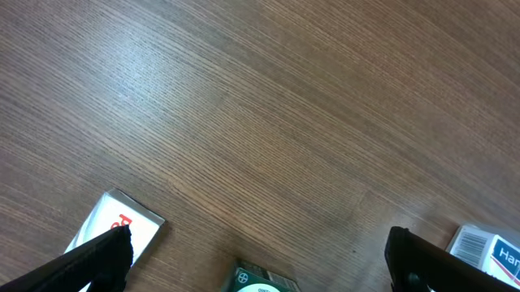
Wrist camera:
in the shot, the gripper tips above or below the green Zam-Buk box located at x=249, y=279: above
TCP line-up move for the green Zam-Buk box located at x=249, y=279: left 8 mm, down 119 mm
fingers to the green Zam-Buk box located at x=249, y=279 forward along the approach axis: 73 mm
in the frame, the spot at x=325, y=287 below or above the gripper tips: below
